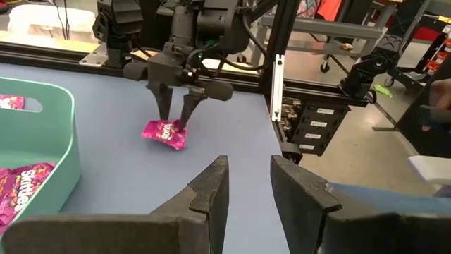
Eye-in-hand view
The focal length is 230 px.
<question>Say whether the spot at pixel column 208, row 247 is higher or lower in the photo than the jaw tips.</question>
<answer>Lower.</answer>
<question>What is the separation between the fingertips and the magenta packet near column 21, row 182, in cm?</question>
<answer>About 32.4 centimetres.</answer>
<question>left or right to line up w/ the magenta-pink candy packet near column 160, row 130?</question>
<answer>Left.</answer>
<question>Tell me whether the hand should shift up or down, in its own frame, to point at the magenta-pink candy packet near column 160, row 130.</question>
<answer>Down.</answer>
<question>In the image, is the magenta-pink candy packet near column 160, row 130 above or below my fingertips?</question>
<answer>Above.</answer>
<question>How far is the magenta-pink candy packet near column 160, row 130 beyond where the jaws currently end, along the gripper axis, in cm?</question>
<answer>About 27.4 centimetres.</answer>
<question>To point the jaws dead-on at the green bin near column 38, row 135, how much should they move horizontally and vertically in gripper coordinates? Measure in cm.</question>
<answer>Left by 26.7 centimetres and down by 5.7 centimetres.</answer>
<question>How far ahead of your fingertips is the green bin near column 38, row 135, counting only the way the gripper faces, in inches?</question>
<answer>About 7.4 inches.</answer>
